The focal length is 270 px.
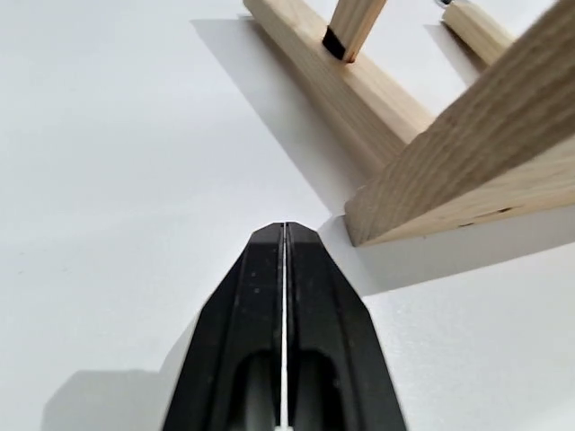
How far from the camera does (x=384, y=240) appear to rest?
0.450ft

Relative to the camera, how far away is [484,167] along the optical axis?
80mm

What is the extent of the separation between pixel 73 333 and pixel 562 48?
18.1cm

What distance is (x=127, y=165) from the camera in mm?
146

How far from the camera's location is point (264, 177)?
157 millimetres

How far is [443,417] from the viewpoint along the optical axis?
11.4 centimetres

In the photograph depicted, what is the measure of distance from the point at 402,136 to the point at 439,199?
0.156 ft

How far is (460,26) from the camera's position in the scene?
0.928 feet

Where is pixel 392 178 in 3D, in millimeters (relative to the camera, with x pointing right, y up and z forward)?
(42, 17, 109)

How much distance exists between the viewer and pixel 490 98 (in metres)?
0.08

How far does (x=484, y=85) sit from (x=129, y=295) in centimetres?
14.9

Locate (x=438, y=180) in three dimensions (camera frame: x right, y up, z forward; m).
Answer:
(0.050, 0.014, 0.089)

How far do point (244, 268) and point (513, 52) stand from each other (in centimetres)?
9.5

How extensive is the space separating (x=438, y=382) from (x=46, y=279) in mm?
175

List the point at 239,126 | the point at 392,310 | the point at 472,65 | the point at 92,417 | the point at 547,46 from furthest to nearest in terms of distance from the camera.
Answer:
the point at 472,65
the point at 239,126
the point at 392,310
the point at 92,417
the point at 547,46

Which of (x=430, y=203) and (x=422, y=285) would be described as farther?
(x=422, y=285)

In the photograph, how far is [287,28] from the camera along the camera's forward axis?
0.544 feet

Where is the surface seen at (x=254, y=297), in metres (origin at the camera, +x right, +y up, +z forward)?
(-0.007, -0.017, 0.062)

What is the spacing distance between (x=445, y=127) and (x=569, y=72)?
0.03m

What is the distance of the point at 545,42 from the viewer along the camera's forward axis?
0.223 feet

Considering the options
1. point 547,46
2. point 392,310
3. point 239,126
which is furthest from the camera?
point 239,126

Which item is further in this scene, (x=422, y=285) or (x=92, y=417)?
(x=422, y=285)
